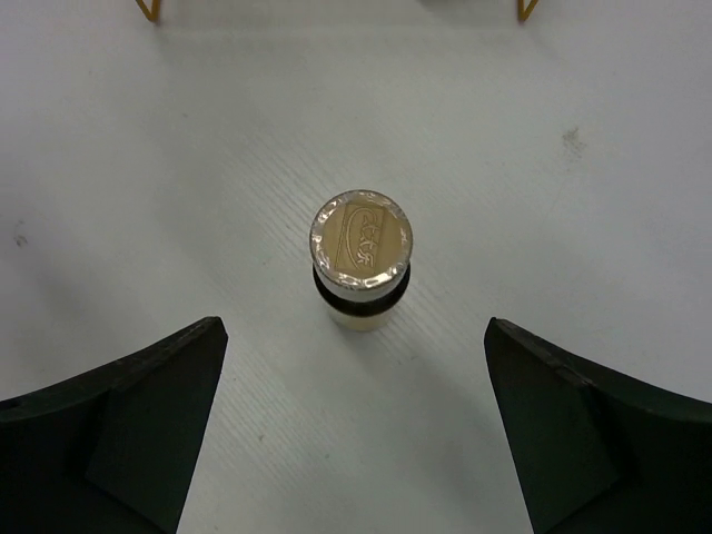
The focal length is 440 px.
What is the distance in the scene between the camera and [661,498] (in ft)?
0.21

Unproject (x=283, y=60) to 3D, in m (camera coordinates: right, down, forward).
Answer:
(-0.046, -0.136, 0.290)

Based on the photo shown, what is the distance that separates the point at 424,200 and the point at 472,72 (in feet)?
0.31

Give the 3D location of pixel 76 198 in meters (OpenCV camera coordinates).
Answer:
(-0.176, -0.043, 0.277)

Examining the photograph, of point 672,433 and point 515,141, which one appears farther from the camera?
point 515,141

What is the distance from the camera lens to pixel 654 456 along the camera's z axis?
64 mm

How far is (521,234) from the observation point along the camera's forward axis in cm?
26.8

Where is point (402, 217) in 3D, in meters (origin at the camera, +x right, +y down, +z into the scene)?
(0.014, -0.013, 0.119)

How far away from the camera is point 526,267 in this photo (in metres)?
0.27

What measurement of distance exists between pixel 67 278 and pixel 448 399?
0.24m

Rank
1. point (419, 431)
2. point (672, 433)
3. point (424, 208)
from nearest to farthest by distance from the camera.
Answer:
1. point (672, 433)
2. point (419, 431)
3. point (424, 208)

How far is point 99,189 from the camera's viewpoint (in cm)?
27.8

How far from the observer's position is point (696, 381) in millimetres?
252

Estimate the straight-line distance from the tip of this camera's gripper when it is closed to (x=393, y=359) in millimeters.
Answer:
116

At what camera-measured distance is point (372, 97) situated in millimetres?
284

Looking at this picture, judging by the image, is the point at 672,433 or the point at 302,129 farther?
the point at 302,129

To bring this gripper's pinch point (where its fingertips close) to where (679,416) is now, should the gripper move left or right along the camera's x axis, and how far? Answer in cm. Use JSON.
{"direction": "right", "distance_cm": 4.8}

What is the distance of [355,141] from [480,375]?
16.2 cm

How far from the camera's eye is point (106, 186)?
278 mm

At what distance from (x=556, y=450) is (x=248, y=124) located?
0.838 feet

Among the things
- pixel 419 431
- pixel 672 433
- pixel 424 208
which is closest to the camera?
pixel 672 433

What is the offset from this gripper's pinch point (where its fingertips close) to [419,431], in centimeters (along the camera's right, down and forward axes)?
(3.9, 7.4, 10.2)

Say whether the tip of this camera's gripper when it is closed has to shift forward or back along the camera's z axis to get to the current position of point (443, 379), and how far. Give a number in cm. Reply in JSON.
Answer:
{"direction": "forward", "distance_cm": 10.6}

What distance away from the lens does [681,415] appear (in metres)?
0.06

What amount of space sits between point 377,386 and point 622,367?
0.14 m

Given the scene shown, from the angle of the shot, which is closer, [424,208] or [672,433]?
[672,433]

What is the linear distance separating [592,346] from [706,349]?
0.220 feet
